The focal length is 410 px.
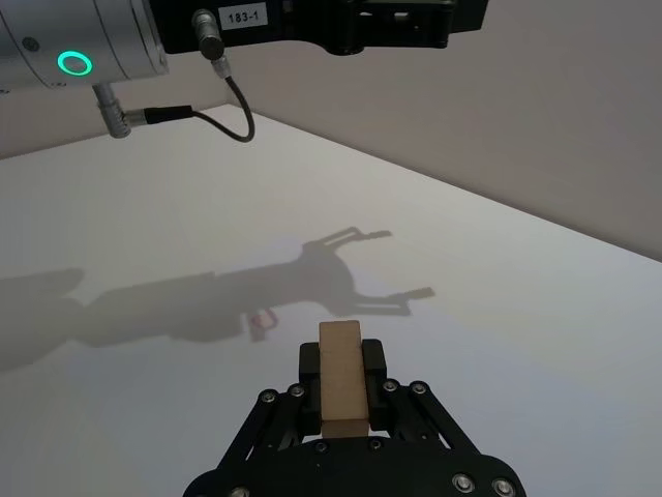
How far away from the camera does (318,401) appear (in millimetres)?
144

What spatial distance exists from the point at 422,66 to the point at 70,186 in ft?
1.383

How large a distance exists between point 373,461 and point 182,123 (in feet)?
2.067

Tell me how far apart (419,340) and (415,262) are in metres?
0.087

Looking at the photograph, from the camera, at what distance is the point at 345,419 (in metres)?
0.142

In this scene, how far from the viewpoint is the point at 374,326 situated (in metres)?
0.295

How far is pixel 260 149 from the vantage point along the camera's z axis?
0.548 meters

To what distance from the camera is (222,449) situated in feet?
0.731

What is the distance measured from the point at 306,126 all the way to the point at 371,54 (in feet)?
0.527

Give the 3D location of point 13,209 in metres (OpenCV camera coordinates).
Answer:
(-0.339, -0.042, 0.427)

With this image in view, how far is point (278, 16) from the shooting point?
17.9 cm

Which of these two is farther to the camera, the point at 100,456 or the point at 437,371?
the point at 437,371

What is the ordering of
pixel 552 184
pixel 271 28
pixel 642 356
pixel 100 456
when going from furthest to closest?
pixel 552 184, pixel 642 356, pixel 100 456, pixel 271 28

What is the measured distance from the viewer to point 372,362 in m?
0.154

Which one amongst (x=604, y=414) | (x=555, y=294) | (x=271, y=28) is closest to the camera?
(x=271, y=28)

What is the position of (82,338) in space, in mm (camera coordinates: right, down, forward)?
(-179, 63, 287)

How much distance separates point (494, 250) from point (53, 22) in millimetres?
346

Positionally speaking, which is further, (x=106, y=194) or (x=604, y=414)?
(x=106, y=194)

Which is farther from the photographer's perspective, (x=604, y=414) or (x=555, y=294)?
(x=555, y=294)

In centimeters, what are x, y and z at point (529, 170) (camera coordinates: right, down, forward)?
(19.8, -8.0, 40.9)

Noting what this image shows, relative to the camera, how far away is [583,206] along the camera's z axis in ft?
1.268

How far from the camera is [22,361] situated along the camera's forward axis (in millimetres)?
270

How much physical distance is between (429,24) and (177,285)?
0.263 metres
